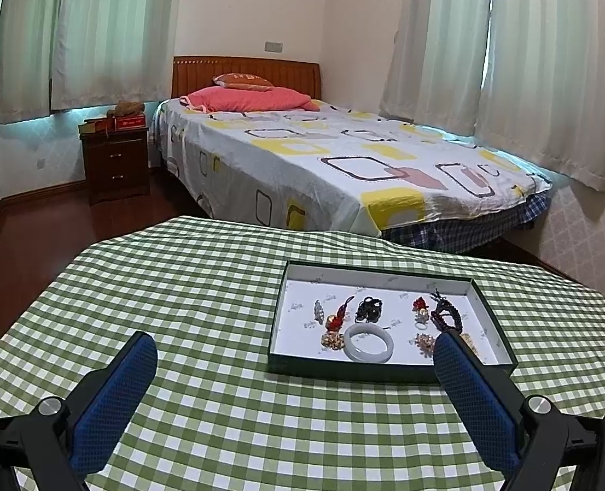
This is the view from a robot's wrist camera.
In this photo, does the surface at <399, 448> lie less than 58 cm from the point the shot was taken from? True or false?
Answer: true
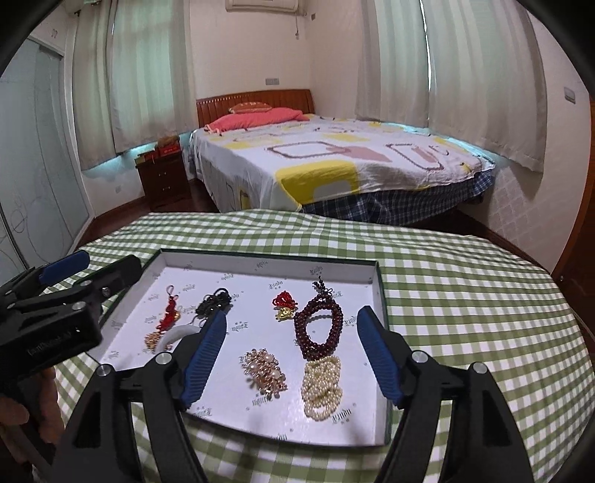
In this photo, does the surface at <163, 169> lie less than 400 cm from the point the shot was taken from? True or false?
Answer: true
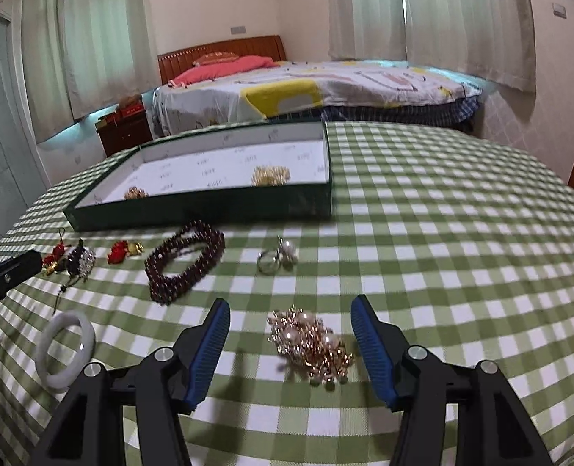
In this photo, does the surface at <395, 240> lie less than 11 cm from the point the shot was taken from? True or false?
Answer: false
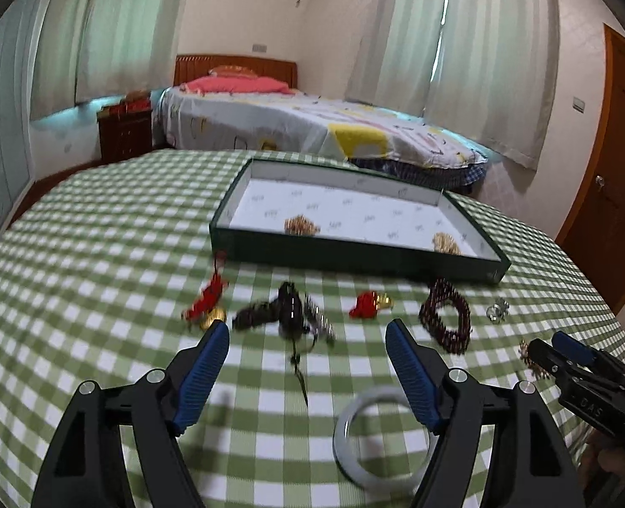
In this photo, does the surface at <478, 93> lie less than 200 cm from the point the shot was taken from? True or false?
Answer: true
